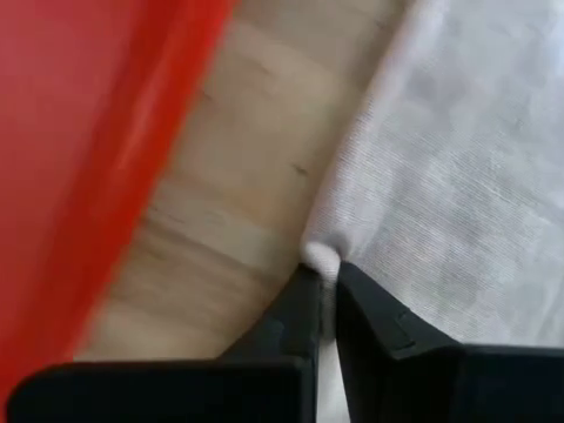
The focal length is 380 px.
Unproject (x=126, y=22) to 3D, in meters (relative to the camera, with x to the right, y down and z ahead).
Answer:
(-0.040, -0.048, 0.098)

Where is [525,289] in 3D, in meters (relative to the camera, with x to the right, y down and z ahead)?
(0.074, 0.024, 0.115)

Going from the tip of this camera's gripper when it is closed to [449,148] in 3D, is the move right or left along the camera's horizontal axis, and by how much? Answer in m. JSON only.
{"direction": "right", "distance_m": 0.035}

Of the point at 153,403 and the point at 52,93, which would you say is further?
the point at 52,93

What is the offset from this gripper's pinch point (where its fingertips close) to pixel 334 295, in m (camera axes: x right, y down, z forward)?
(0.001, 0.001, -0.020)

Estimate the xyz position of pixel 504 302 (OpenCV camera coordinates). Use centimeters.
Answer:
(6.8, 2.8, 11.5)

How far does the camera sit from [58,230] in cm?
10.9

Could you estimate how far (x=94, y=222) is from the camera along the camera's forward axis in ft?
0.355

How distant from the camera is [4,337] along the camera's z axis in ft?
0.375

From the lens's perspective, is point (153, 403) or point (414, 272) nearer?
point (153, 403)

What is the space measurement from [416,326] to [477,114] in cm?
6.7

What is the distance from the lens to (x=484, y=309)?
0.115 meters

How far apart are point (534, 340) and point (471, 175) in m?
0.059

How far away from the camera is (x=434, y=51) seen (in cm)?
10.0

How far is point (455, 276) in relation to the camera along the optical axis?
0.366ft

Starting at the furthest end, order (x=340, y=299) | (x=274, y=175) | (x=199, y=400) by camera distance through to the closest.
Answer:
(x=274, y=175)
(x=340, y=299)
(x=199, y=400)

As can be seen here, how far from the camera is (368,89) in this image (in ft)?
0.336

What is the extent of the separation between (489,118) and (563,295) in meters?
0.061

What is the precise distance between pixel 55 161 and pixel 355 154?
0.082m

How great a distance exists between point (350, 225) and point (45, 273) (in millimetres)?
89

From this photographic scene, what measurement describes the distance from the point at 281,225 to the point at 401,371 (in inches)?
2.48

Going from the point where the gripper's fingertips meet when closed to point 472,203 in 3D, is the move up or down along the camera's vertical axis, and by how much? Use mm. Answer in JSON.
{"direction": "up", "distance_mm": 21}

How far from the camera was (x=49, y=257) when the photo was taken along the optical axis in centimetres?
11.0

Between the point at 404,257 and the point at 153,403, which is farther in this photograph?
the point at 404,257

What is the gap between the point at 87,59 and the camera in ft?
0.326

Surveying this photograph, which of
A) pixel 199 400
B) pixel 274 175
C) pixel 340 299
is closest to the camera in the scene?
pixel 199 400

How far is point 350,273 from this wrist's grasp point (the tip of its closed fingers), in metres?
0.016
